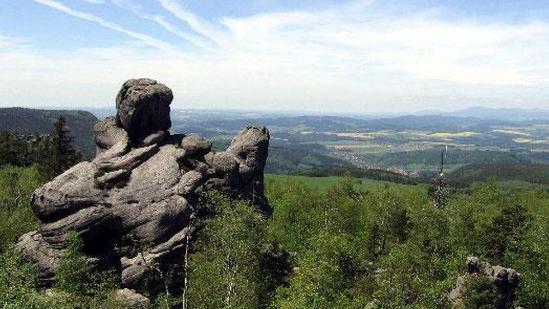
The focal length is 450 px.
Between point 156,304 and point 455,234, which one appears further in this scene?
point 455,234

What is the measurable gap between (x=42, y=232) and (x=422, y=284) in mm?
46417

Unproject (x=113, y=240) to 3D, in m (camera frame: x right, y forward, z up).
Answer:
(-21.09, 60.21, -11.24)

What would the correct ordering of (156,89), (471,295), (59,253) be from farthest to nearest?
(156,89) > (59,253) > (471,295)

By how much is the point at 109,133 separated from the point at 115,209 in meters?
15.7

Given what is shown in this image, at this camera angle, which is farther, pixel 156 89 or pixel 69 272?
pixel 156 89

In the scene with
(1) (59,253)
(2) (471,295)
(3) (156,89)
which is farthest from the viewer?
(3) (156,89)

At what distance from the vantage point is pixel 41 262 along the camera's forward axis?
56585mm

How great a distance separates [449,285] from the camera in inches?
2004

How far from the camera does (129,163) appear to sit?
6438 cm

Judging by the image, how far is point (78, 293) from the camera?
50.4m

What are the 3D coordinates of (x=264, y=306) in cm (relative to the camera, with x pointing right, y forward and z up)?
(-121, 5412, -1792)

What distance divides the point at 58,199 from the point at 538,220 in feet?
221

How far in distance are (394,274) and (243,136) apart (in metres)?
39.4

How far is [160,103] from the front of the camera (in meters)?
69.5

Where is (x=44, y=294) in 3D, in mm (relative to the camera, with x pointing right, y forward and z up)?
(-25281, 50950, -15408)

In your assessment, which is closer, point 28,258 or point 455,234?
point 28,258

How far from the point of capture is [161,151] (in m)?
67.1

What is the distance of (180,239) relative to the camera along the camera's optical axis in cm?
5909

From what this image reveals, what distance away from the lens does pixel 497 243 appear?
71.1 meters

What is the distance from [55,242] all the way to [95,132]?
20772 mm

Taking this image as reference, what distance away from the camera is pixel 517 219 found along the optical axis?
7521 centimetres

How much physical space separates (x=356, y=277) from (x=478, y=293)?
14.7 meters
